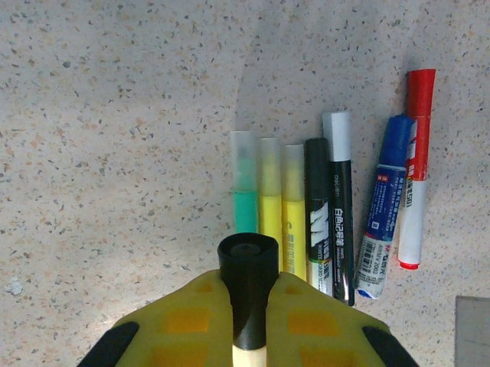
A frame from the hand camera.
Query: If the camera had to dodge the red pen cap located at (421, 79), which way should it dodge, right or left?
Result: left
Query: Pushing the red pen cap located at (421, 79) in a straight line until it touches the black pen cap located at (249, 255): which way does the red pen cap located at (421, 79) travel in the camera's view, left or right?
Result: left
